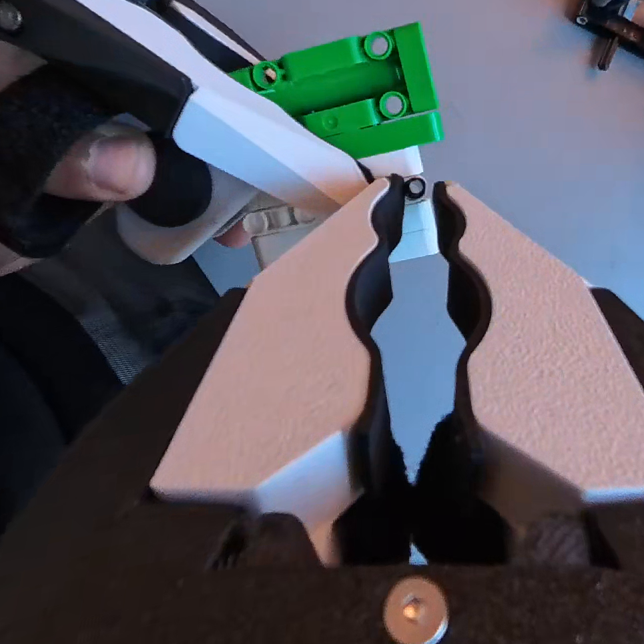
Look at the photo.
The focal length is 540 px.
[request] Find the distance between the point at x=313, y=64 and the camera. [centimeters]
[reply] 14.1 centimeters
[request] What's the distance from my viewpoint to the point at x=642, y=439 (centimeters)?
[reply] 6.6 centimeters
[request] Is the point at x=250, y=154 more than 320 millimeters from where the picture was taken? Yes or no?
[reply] No
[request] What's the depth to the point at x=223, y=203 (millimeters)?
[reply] 151 millimeters
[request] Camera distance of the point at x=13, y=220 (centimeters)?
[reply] 13.9 centimeters
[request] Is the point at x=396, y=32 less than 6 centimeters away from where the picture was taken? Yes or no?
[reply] No
